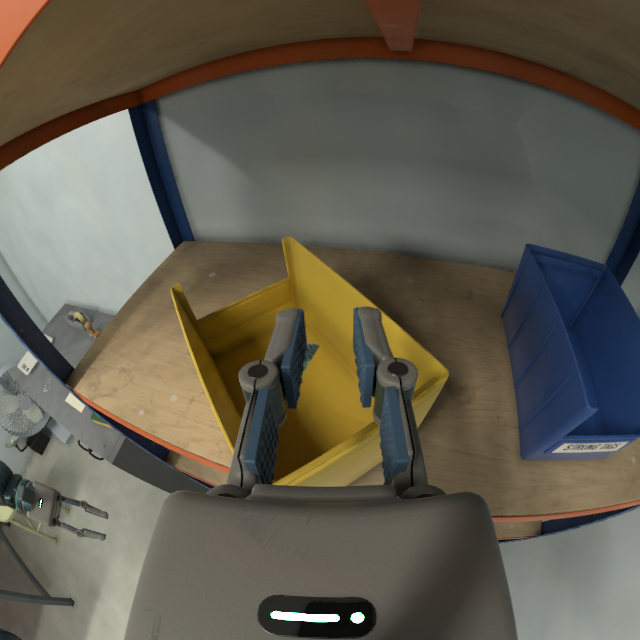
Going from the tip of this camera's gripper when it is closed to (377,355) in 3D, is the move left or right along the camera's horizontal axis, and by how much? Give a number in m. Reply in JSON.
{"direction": "right", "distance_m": 0.018}

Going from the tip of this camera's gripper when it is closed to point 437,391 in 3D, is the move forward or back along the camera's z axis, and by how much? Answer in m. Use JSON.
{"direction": "forward", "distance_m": 0.055}

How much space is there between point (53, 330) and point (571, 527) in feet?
6.384

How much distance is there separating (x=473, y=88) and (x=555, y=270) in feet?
0.909

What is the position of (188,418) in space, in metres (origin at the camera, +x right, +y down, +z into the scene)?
(-0.156, 0.117, 0.308)

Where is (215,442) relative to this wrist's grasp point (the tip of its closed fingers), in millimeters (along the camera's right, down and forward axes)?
(-119, 123, 151)

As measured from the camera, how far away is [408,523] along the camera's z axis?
0.043 metres

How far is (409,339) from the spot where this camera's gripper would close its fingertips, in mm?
98

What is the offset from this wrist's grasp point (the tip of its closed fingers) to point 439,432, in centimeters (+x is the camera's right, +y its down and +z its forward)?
(12.3, 10.8, 14.1)

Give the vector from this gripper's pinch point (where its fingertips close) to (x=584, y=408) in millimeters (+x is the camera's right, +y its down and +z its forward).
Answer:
(199, 56, 15)

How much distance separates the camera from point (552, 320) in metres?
0.224

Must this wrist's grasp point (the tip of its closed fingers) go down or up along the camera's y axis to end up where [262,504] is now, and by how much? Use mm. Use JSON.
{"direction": "down", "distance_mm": 25}

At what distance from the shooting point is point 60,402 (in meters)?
0.719

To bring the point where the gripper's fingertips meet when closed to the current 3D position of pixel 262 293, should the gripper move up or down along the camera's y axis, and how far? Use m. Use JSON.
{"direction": "up", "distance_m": 0.045}

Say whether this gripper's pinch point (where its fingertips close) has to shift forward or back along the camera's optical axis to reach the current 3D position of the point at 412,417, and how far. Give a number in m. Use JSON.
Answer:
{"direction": "back", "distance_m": 0.045}

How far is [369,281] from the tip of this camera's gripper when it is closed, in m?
0.336

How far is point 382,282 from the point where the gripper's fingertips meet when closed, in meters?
0.337

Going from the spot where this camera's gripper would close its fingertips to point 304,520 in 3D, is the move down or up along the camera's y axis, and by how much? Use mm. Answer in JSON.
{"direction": "down", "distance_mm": 25}

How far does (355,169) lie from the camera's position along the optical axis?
42.0 cm

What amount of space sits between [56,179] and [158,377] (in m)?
0.800
